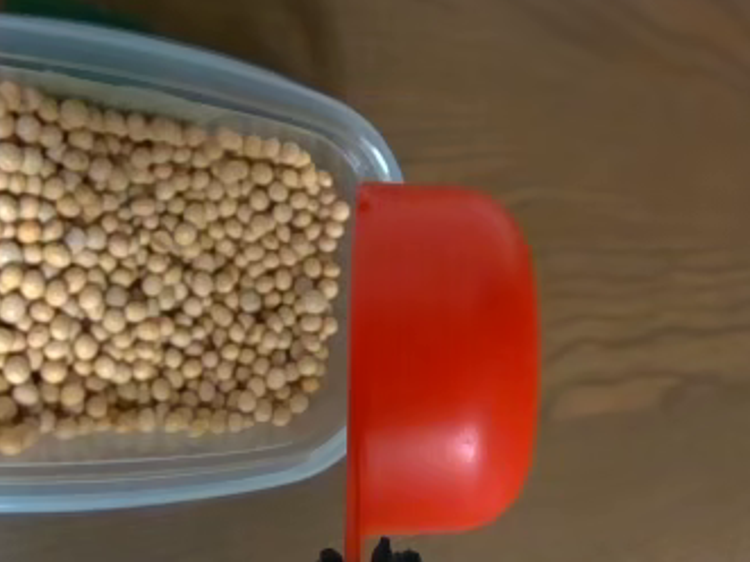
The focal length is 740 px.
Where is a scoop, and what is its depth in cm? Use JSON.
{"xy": [445, 302], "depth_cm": 9.8}
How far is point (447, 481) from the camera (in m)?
0.098
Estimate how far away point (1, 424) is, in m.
0.194
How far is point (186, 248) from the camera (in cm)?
21.8
